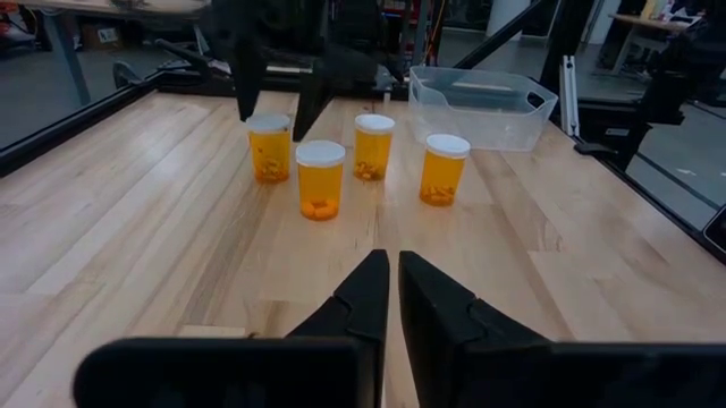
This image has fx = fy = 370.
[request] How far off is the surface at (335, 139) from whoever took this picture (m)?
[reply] 0.55 m or so.
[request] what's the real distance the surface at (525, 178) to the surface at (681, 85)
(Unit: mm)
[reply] Somewhere around 483 mm.
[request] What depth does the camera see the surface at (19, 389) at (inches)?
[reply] About 8 in.
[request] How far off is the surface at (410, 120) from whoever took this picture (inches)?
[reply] It's 26 in away.
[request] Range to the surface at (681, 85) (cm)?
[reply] Estimated at 70 cm.
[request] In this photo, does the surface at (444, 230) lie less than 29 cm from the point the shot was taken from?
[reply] no
